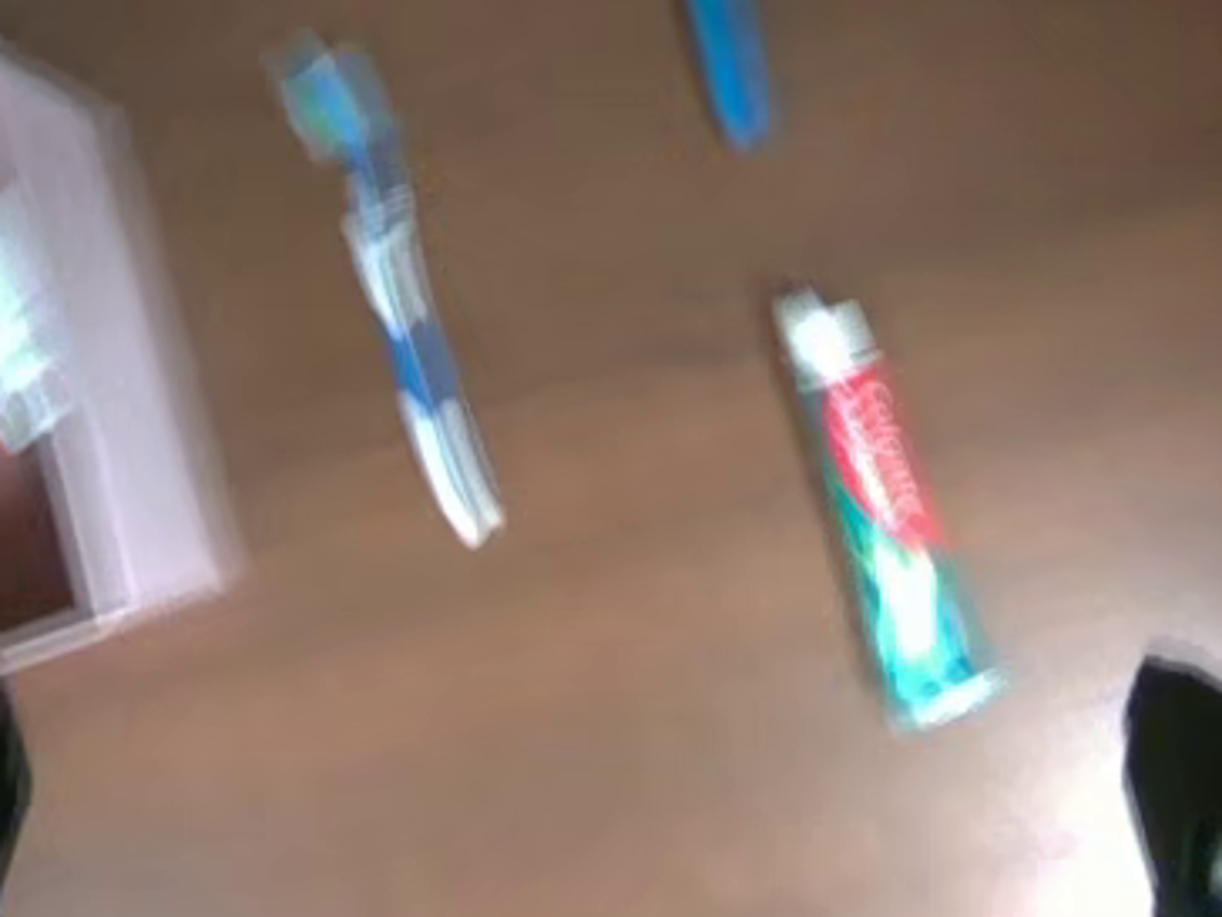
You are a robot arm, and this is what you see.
- What's the span of the toothpaste tube at (938, 673) along its longest direction?
Options: 7.8 centimetres | 16.1 centimetres
- 16.1 centimetres
